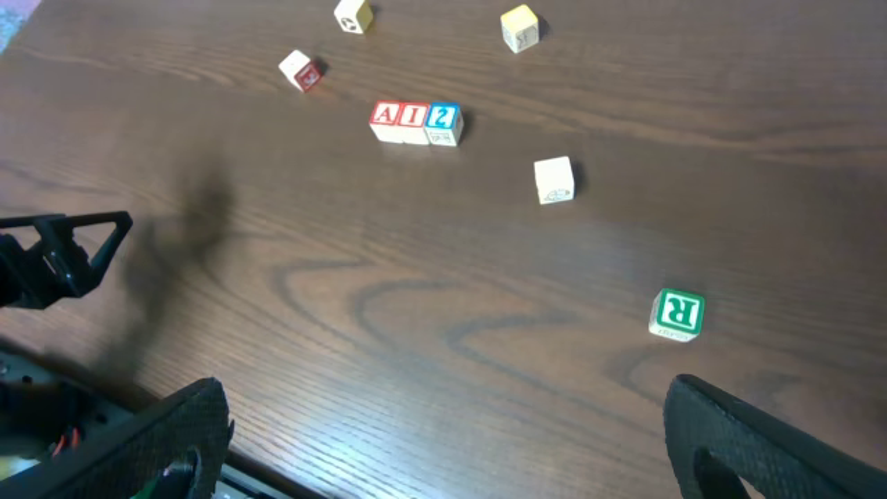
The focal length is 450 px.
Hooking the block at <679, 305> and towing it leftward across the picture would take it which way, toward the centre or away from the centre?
Toward the centre
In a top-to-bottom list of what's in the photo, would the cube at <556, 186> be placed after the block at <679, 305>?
No
